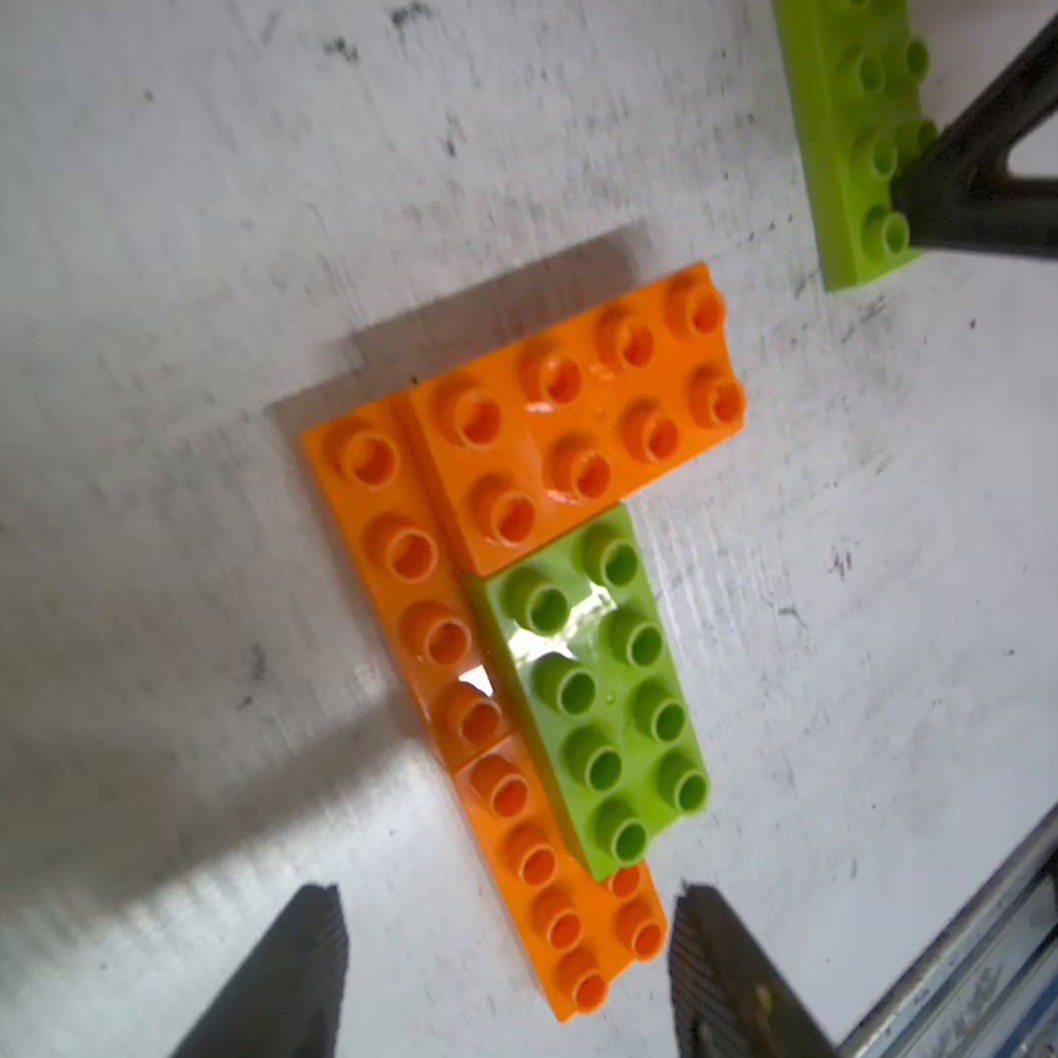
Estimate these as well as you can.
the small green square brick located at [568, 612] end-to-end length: 6.0 cm
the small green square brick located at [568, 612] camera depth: 11.4 cm
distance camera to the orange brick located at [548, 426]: 11.3 cm
